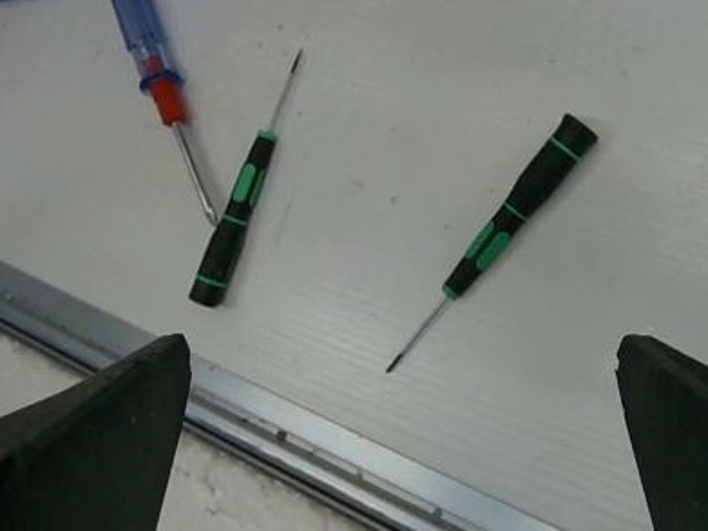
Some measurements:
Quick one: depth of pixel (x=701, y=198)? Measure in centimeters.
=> 28.7cm
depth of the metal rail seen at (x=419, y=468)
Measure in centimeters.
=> 33.5cm
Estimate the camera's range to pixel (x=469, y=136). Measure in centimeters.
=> 33.7cm
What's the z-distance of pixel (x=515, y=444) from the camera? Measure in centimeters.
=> 31.5cm
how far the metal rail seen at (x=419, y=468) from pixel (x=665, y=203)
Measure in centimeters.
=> 16.4cm
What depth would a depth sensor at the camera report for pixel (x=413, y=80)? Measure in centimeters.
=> 35.3cm
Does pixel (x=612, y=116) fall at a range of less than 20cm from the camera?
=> no
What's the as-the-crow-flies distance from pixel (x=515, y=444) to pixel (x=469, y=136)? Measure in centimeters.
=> 14.4cm
